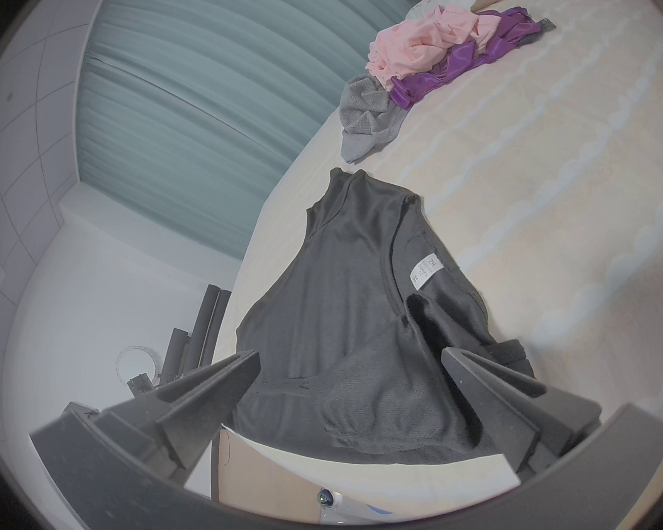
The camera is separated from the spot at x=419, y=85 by 257 millimeters.
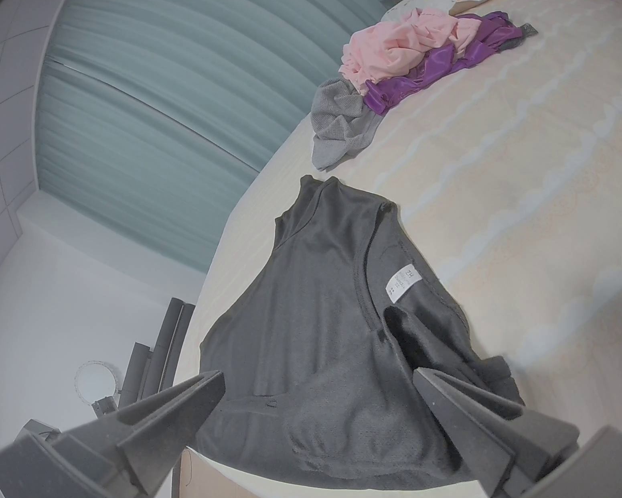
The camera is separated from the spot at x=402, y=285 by 156 millimeters.
